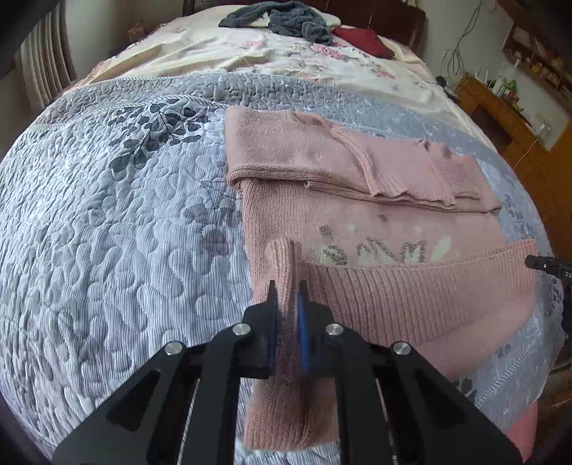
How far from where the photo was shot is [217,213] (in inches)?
7.78

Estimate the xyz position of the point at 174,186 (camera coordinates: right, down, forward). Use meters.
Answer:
(-0.119, -0.052, 0.207)

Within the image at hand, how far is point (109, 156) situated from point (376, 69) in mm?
907

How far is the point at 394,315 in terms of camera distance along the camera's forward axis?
13.0 cm

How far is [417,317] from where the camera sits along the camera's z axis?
132mm

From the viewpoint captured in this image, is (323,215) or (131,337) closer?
(131,337)

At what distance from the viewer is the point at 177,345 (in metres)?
0.061

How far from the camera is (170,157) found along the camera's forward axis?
22.6cm

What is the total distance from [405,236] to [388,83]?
0.666m

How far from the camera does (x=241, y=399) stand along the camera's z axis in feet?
0.388

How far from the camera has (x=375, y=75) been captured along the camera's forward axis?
59.0 cm

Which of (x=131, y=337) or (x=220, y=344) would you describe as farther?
(x=131, y=337)

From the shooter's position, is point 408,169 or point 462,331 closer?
point 462,331

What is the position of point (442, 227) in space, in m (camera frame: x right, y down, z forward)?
(0.217, -0.011, 0.251)

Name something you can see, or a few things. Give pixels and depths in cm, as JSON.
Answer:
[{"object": "quilted bed", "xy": [107, 232], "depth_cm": 15.5}]

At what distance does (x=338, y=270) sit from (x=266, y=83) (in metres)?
0.390

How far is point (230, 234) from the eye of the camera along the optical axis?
19.3cm

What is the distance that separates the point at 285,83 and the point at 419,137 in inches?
12.53
